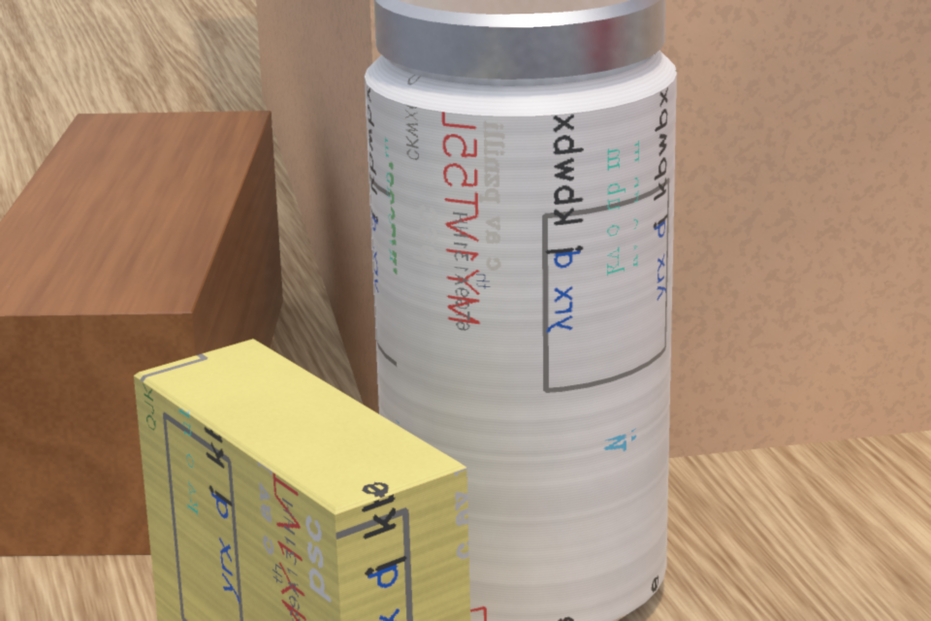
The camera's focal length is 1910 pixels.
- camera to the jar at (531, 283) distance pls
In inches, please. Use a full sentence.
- The distance from the camera to the jar at (531, 283) is 16.0 inches.
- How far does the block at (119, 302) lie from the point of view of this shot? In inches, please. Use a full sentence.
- The block at (119, 302) sits 18.6 inches from the camera.
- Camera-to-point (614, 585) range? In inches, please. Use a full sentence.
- Seen from the camera, point (614, 585) lies at a depth of 17.4 inches.
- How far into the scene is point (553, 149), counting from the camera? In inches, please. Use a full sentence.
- The z-distance from the camera to point (553, 149) is 15.6 inches.
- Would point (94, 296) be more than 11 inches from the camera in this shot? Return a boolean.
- True
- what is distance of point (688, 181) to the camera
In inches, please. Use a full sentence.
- The camera sees point (688, 181) at a depth of 19.9 inches.
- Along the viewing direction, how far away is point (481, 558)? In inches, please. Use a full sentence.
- From the viewpoint of this photo, point (481, 558) is 17.1 inches away.
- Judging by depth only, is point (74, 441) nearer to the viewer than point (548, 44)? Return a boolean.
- False
